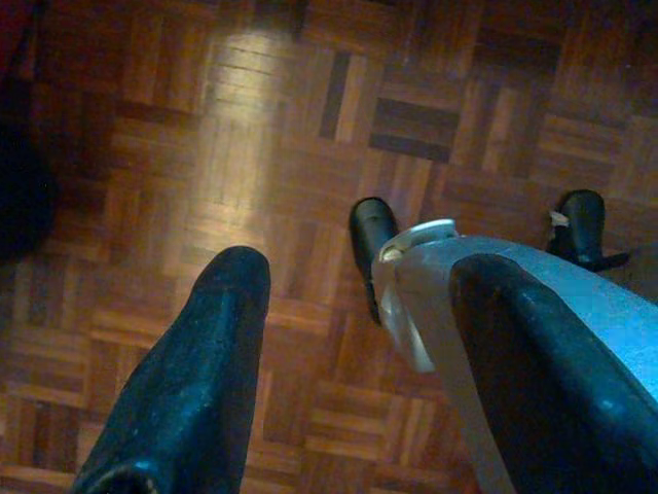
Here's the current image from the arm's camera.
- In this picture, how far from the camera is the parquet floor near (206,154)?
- 24.7 inches
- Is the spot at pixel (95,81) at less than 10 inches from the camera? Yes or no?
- no
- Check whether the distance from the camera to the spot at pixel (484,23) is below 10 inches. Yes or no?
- no
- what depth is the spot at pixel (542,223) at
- 25.4 inches
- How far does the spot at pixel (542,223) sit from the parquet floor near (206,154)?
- 20.7 inches
